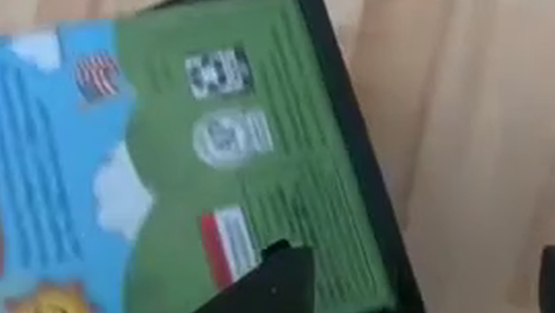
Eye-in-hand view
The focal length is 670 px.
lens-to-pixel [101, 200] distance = 0.13m.
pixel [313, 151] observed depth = 0.14m.
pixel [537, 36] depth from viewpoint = 0.18m.
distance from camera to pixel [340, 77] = 0.14m.
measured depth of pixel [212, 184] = 0.13m.
